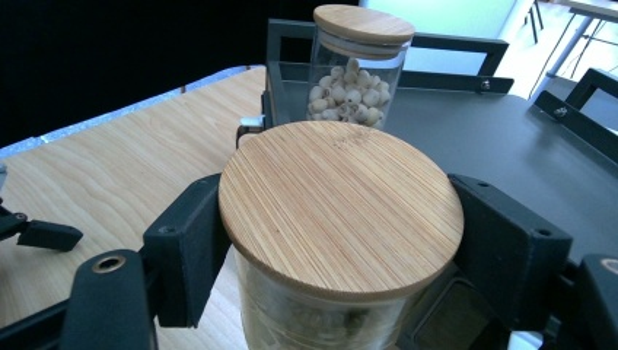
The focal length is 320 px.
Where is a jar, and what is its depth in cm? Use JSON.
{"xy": [363, 37], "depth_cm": 18.3}
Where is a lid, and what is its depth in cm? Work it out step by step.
Pixel: (341, 215)
Edge pixels: (221, 184), (460, 237)
Size in pixels = √((460 - 221)² + (237 - 184)²) = 245 px
Physical size ≈ 6.1 cm
Depth = focal length × physical size / size in pixels = 320 × 6.1 / 245 = 8.0 cm
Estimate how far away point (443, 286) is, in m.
0.18
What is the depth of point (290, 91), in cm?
30.3
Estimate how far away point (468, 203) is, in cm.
8.4
